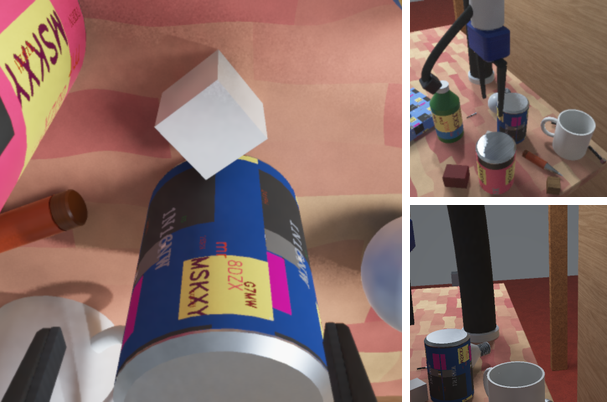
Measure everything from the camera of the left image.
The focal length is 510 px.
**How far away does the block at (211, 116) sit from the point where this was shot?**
It's roughly 19.3 centimeters from the lens.

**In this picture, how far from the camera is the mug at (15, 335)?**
Estimated at 27.7 centimeters.

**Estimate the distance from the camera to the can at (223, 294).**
Around 16.3 centimeters.

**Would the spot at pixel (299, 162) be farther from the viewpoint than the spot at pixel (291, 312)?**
yes

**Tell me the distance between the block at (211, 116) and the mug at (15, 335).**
My estimate is 16.7 centimeters.

